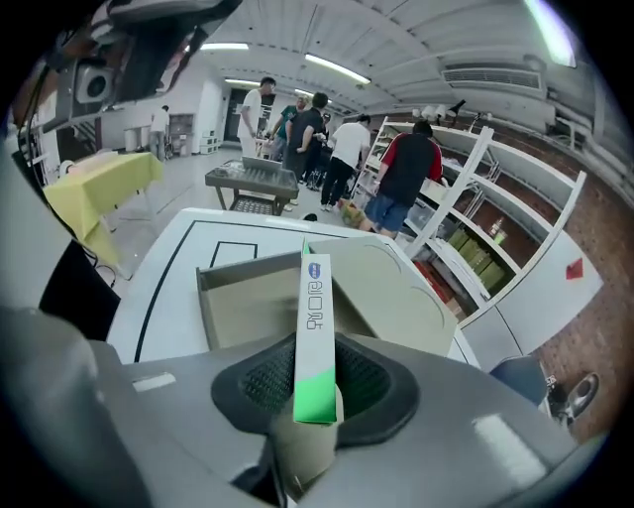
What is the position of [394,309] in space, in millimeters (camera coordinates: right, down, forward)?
(105, 71, 182)

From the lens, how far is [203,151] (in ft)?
10.185

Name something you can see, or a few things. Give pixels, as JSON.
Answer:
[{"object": "open box", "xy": [243, 299]}]

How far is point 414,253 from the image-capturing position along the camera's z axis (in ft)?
5.268

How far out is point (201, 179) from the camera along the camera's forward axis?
203.5cm

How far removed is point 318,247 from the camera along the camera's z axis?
0.712ft

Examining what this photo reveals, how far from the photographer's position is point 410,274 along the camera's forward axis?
0.258 metres

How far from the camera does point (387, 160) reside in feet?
4.031

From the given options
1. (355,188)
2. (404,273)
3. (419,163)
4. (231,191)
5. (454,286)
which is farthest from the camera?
(355,188)

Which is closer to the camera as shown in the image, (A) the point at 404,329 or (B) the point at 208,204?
(A) the point at 404,329

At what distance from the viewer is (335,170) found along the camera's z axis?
86.74 inches

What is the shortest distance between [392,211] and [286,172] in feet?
3.621

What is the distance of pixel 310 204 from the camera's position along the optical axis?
2619 millimetres

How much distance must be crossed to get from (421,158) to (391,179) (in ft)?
1.141

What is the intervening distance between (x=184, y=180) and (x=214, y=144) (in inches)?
107.32

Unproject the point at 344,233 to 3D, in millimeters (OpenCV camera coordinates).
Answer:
(73, -59, 387)

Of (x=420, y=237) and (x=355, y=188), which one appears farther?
(x=355, y=188)

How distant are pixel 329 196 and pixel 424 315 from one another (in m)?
2.633
